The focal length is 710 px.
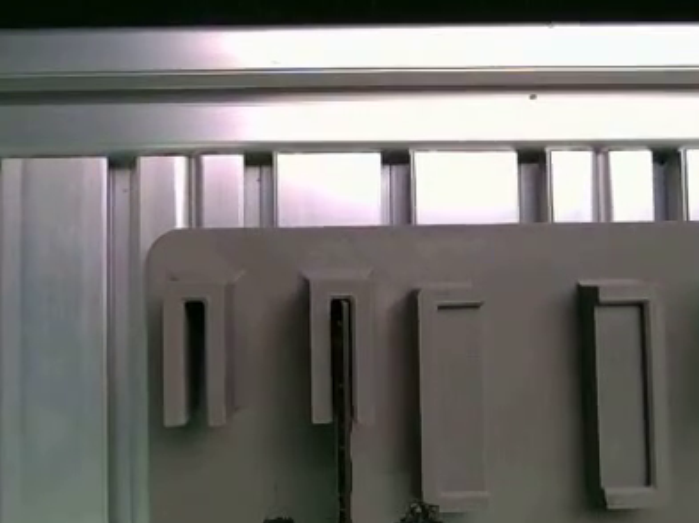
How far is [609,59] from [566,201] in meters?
0.044

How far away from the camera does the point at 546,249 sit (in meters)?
0.202

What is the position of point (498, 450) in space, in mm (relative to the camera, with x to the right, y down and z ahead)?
(41, 52, 199)

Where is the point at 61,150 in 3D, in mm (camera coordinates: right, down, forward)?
(-83, -32, 196)

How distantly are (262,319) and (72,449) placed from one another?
66mm

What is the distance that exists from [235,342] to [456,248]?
0.218ft

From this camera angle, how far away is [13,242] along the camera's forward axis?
0.639 ft

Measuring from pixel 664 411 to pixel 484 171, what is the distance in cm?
8.0

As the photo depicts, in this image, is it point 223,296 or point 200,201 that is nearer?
point 223,296

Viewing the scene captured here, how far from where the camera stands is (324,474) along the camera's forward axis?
196 mm

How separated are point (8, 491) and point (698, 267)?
20.5 cm

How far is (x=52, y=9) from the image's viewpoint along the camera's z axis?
965 mm

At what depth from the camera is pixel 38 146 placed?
0.195 metres

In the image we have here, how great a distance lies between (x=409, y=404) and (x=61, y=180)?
117 mm

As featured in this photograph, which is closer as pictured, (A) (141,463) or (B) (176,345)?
(B) (176,345)

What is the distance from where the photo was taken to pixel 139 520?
7.66 inches

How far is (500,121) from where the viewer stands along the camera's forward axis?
208 mm

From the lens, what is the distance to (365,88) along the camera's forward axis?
0.674ft

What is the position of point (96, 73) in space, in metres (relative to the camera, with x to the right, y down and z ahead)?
(-0.073, -0.054, 0.196)

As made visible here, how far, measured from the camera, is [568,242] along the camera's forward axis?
0.202 meters

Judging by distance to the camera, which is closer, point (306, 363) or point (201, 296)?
point (201, 296)
